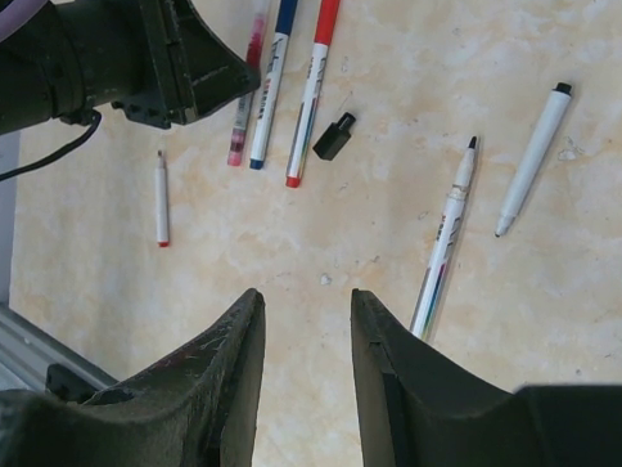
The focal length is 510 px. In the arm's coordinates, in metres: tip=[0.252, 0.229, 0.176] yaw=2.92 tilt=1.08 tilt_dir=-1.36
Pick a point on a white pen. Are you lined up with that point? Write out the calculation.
White pen: pixel (560, 95)
Going straight down, the gripper lands at: (495, 279)
Error right in the picture: about 0.038 m
Error up in the picture: about 0.094 m
Picture right, in the arm's axes = (cos(yaw), sin(yaw)) = (cos(2.92), sin(2.92)) = (-0.976, 0.220)
Picture up, in the arm's axes = (-sin(yaw), cos(yaw)) = (-0.220, -0.976)
Move = error right * picture right + error up * picture up = 0.038 * (-0.976, 0.220) + 0.094 * (-0.220, -0.976) = (-0.058, -0.083) m
Target = tip + move = (0.252, 0.229) + (-0.058, -0.083) = (0.194, 0.146) m
Distance to move = sqrt((-0.058)^2 + (-0.083)^2) = 0.101 m
Lined up (within 0.02 m)? 0.101 >= 0.02, so no
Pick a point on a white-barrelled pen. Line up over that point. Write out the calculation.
White-barrelled pen: pixel (161, 176)
Going straight down, the gripper lands at: (495, 279)
Error right in the picture: about -0.296 m
Error up in the picture: about 0.084 m
Picture right, in the arm's axes = (cos(yaw), sin(yaw)) = (cos(2.92), sin(2.92)) = (-0.976, 0.220)
Picture up, in the arm's axes = (-sin(yaw), cos(yaw)) = (-0.220, -0.976)
Move = error right * picture right + error up * picture up = -0.296 * (-0.976, 0.220) + 0.084 * (-0.220, -0.976) = (0.270, -0.147) m
Target = tip + move = (0.252, 0.229) + (0.270, -0.147) = (0.522, 0.082) m
Distance to move = sqrt(0.270^2 + (-0.147)^2) = 0.307 m
Lined up before moving (within 0.02 m)? 0.307 >= 0.02, so no
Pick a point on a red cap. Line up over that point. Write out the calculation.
Red cap: pixel (329, 7)
Going straight down, the gripper lands at: (495, 279)
Error right in the picture: about -0.102 m
Error up in the picture: about 0.178 m
Picture right, in the arm's axes = (cos(yaw), sin(yaw)) = (cos(2.92), sin(2.92)) = (-0.976, 0.220)
Picture up, in the arm's axes = (-sin(yaw), cos(yaw)) = (-0.220, -0.976)
Move = error right * picture right + error up * picture up = -0.102 * (-0.976, 0.220) + 0.178 * (-0.220, -0.976) = (0.060, -0.196) m
Target = tip + move = (0.252, 0.229) + (0.060, -0.196) = (0.312, 0.033) m
Distance to move = sqrt(0.060^2 + (-0.196)^2) = 0.205 m
Lined up before moving (within 0.02 m)? 0.205 >= 0.02, so no
